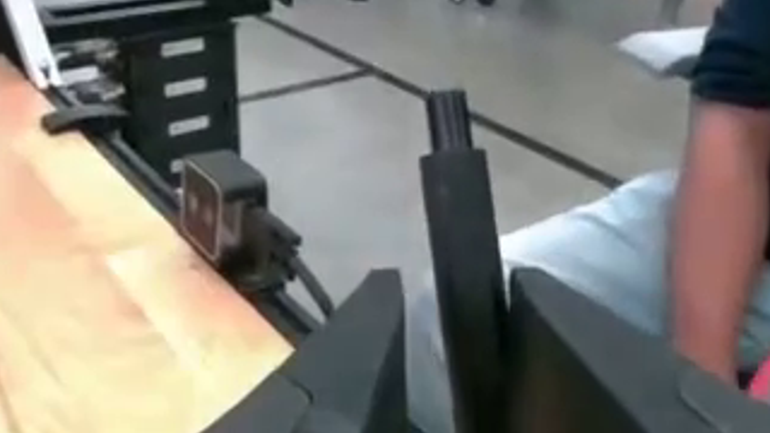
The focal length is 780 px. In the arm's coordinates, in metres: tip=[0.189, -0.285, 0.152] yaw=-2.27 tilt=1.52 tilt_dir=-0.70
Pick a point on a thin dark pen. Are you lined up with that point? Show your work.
Thin dark pen: pixel (458, 270)
Spot straight below the gripper: (451, 292)
Error right in the picture ~ 0.001 m
Error up in the picture ~ -0.001 m
Picture right, in the arm's axes = (cos(yaw), sin(yaw)) = (cos(-2.27), sin(-2.27)) = (-0.644, -0.765)
Picture up, in the arm's axes = (-sin(yaw), cos(yaw)) = (0.765, -0.644)
Move = error right * picture right + error up * picture up = 0.001 * (-0.644, -0.765) + (-0.001) * (0.765, -0.644) = (-0.001, 0.000) m
Target = tip + move = (0.189, -0.285) + (-0.001, 0.000) = (0.188, -0.285) m
Length of the move = sqrt((-0.001)**2 + 0.000**2) = 0.001 m
Lined up (within 0.02 m)? 0.001 < 0.02, so yes
